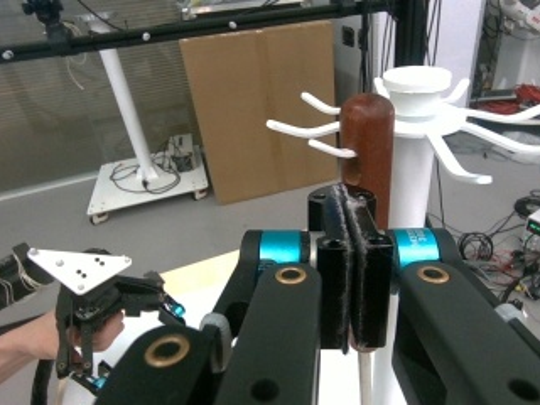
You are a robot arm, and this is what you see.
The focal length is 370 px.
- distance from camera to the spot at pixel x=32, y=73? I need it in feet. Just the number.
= 7.5
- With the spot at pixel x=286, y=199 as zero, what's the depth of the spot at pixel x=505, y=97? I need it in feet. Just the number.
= 1.1
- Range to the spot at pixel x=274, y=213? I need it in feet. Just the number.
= 6.5
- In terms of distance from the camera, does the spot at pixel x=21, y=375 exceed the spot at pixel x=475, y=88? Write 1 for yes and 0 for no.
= 0
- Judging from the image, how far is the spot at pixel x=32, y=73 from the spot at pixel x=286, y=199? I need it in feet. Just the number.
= 5.5
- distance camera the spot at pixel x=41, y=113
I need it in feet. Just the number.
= 7.9
